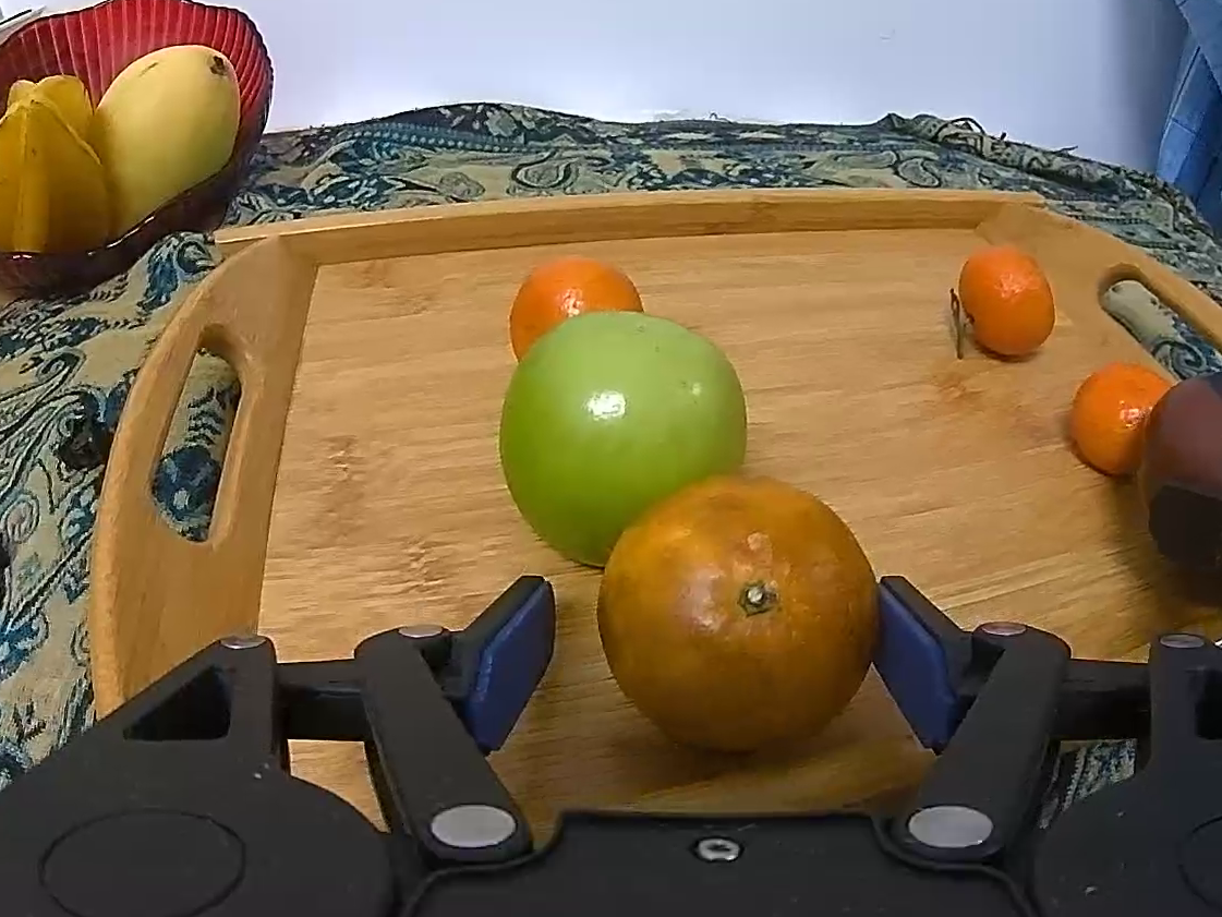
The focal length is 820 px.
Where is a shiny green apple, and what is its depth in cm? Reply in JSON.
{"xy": [622, 431], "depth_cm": 17.2}
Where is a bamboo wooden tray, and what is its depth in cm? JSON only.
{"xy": [174, 600], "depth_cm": 15.0}
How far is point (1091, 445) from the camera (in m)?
0.240
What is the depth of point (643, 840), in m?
0.060
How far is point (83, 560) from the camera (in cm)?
17.7
